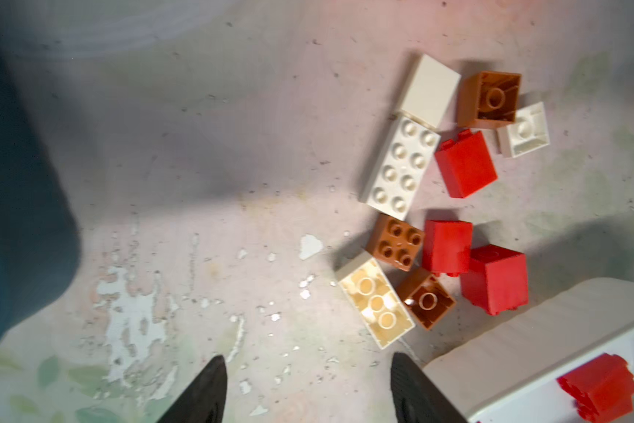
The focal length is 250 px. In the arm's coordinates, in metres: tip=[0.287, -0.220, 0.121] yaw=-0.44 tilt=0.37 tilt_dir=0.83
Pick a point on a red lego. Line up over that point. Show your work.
Red lego: at (463, 159)
Where the gripper would land: (294, 266)
Error right in the image ≈ 0.129 m
Error up in the image ≈ 0.080 m
Image right, in the arm's axes = (cos(yaw), sin(yaw)) = (cos(-0.44), sin(-0.44)) = (0.905, -0.426)
Image up, in the arm's axes = (-sin(yaw), cos(yaw)) = (0.426, 0.905)
Move = error right * image right + error up * image up = 0.129 * (0.905, -0.426) + 0.080 * (0.426, 0.905) = (0.151, 0.017) m
Goal = tip + move = (0.287, -0.220) + (0.151, 0.017) = (0.438, -0.203) m
Length of the move = sqrt(0.151^2 + 0.017^2) = 0.152 m
Lined up before the move (within 0.02 m)? 0.152 >= 0.02, so no
